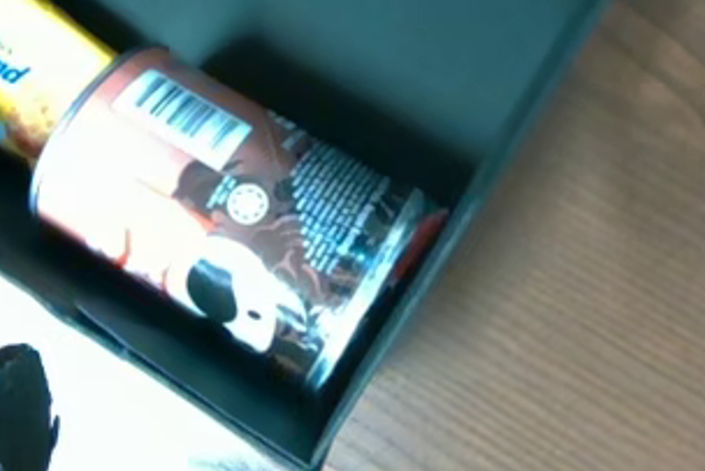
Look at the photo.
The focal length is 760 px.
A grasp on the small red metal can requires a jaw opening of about 2.4 inches.
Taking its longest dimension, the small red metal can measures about 4.0 inches.
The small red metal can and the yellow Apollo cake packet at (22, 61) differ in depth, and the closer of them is the small red metal can.
